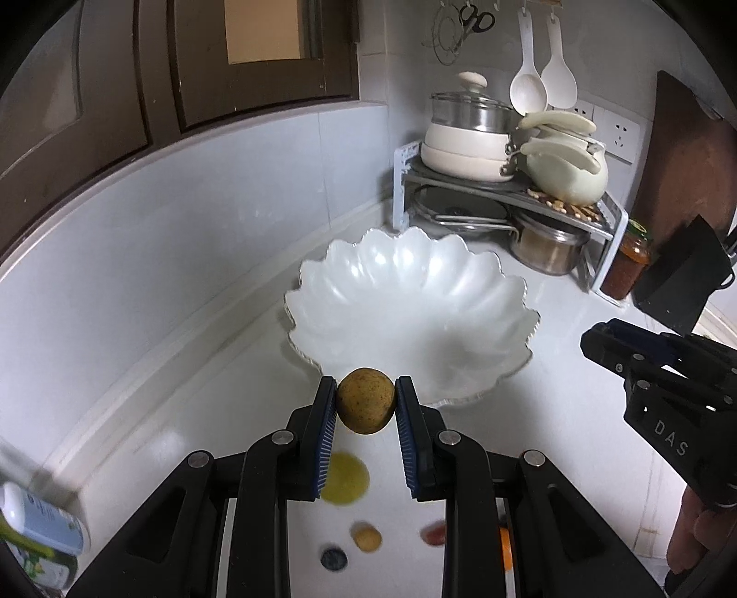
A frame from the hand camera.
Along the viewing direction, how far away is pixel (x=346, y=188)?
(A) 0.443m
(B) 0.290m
(A)
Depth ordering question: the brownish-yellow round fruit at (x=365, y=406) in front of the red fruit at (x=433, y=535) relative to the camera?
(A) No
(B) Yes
(B)
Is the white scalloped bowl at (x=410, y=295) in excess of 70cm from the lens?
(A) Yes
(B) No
(B)
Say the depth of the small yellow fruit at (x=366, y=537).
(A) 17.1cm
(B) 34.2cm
(A)
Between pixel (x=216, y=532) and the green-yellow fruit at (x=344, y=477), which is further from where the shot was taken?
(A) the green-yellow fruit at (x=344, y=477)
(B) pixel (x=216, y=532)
(A)
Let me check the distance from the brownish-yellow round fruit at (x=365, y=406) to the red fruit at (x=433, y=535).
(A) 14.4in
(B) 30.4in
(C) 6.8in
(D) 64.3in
(C)
